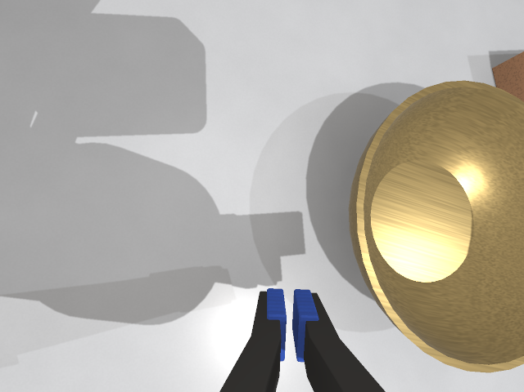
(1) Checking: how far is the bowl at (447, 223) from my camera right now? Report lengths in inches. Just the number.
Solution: 6.0
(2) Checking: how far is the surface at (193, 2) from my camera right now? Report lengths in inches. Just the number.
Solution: 5.4
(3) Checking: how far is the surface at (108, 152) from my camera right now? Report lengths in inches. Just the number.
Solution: 4.7
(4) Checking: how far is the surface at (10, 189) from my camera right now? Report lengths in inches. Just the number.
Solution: 4.4
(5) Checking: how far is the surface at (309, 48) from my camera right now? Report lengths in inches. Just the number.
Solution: 5.8
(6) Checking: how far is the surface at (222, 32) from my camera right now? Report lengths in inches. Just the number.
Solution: 5.4
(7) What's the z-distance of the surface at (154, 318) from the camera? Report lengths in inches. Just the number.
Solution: 4.6
